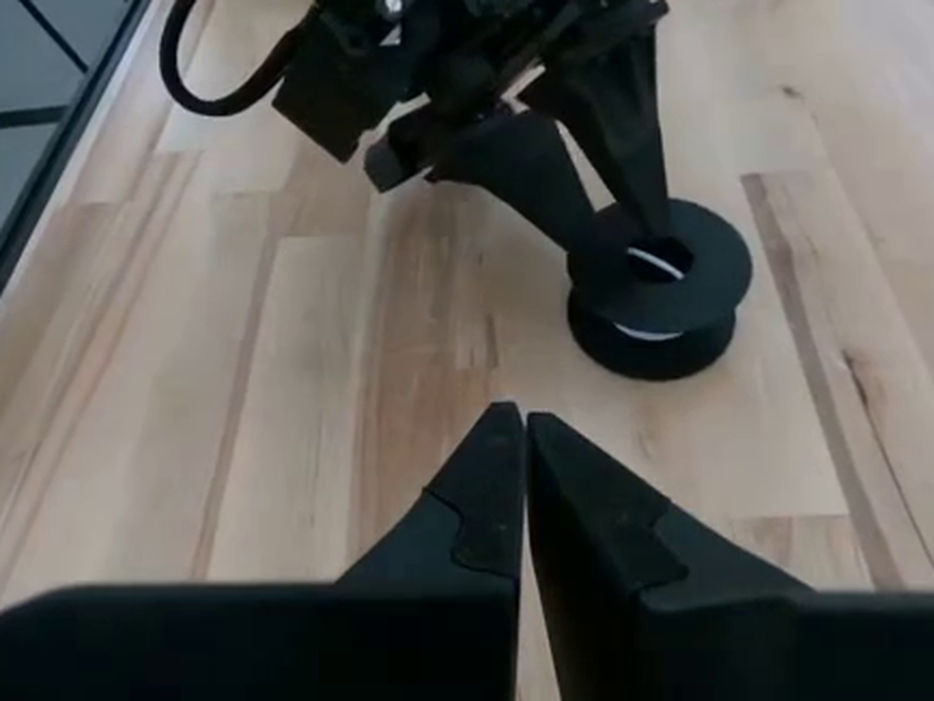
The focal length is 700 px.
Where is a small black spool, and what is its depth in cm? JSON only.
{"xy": [655, 299], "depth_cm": 25.2}
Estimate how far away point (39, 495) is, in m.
0.274
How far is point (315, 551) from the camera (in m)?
0.247
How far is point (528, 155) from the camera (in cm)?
27.9
